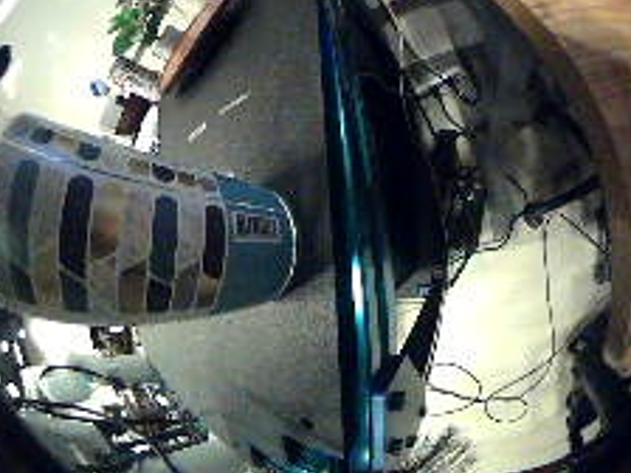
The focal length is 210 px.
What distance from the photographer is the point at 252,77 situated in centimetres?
15.0

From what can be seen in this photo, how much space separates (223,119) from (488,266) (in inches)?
35.11

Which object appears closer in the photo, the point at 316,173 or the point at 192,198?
the point at 192,198

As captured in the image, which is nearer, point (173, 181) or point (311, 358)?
point (173, 181)

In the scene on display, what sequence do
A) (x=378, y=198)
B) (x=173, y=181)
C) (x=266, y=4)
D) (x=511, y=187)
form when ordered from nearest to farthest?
(x=173, y=181), (x=378, y=198), (x=266, y=4), (x=511, y=187)

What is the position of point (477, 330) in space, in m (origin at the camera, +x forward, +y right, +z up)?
(0.668, 0.596, -0.399)

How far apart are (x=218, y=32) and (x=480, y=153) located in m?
0.90

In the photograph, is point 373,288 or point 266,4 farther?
point 266,4

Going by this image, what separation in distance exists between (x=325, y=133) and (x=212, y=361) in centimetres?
19.7

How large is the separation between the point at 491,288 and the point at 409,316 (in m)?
0.33

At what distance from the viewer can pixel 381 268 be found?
11.3cm

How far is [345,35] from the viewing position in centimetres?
12.1

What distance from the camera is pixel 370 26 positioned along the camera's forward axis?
0.40 metres

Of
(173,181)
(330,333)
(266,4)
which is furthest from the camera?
(266,4)

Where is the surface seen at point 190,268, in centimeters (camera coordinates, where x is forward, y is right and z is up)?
(6.4, -4.0, -1.2)

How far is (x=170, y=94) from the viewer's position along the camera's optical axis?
34.4 cm

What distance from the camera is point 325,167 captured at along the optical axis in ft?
0.33

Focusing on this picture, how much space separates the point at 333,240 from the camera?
10.0 cm

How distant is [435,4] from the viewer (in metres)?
0.34

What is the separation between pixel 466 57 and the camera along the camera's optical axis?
50.4 centimetres

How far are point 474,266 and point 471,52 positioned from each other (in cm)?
79.8

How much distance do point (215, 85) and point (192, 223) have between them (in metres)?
0.23

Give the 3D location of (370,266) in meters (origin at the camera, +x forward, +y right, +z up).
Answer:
(0.108, 0.027, -0.016)
